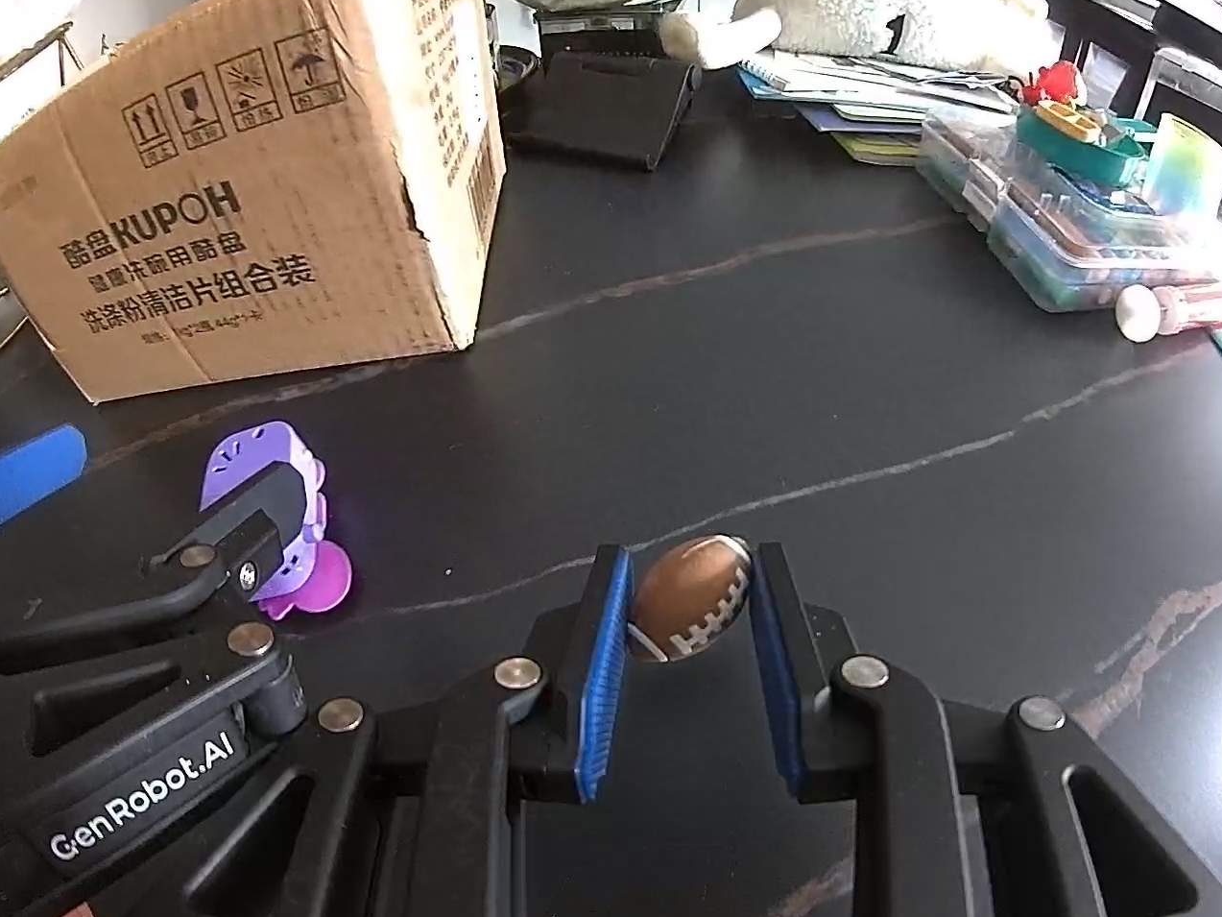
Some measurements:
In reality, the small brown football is 1.9 cm wide.
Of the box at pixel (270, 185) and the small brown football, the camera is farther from the box.
